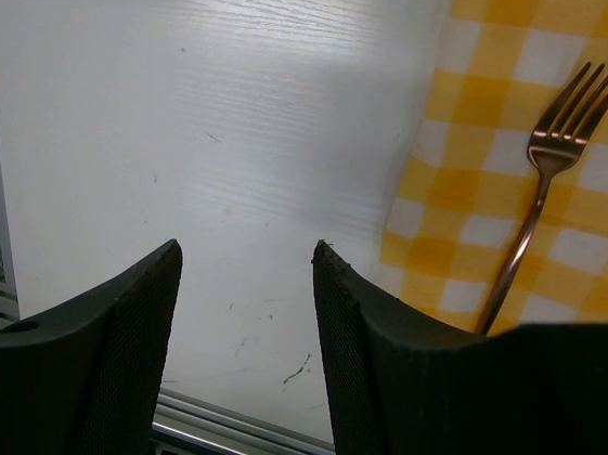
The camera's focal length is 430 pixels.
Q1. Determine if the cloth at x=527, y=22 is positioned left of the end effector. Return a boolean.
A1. False

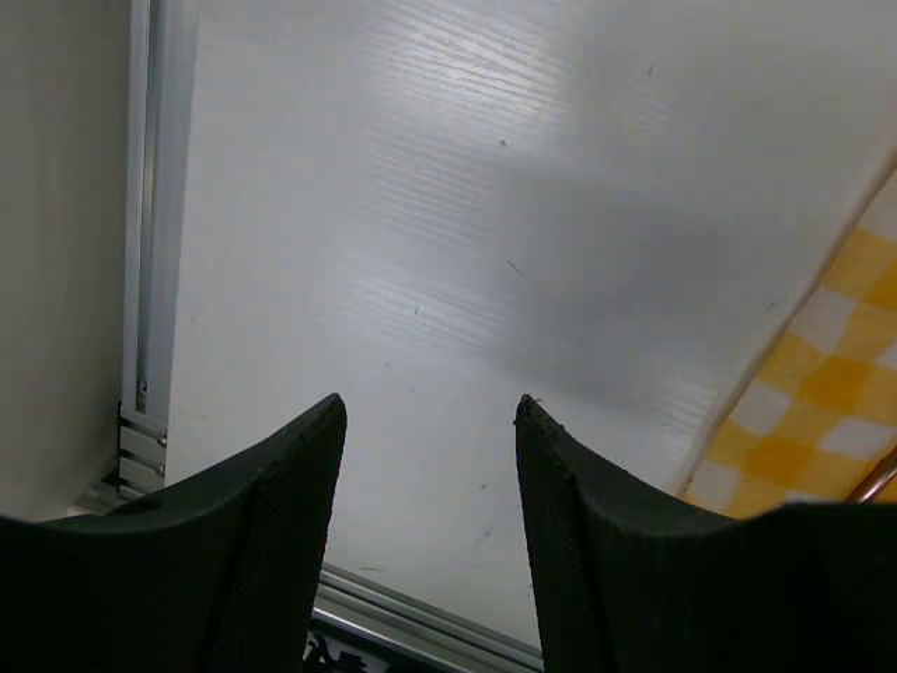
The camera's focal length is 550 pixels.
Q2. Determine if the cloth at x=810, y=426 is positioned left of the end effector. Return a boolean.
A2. False

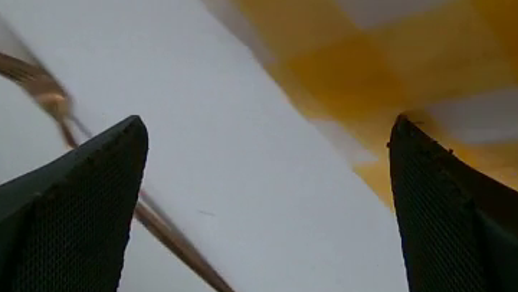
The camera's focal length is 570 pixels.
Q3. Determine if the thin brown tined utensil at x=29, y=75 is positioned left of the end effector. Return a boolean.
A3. True

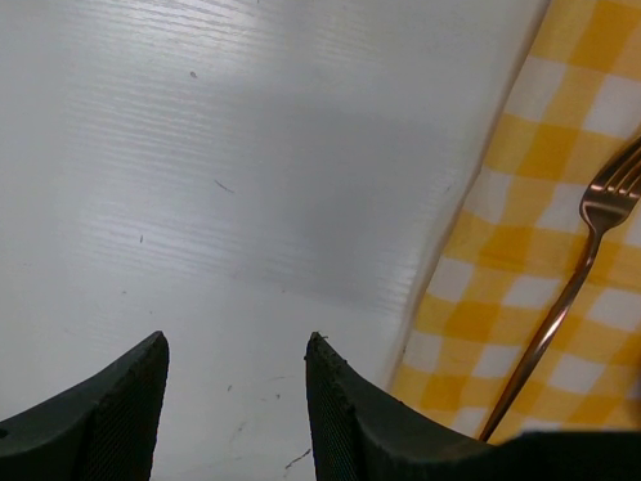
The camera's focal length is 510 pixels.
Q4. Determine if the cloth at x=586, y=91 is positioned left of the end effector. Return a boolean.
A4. False

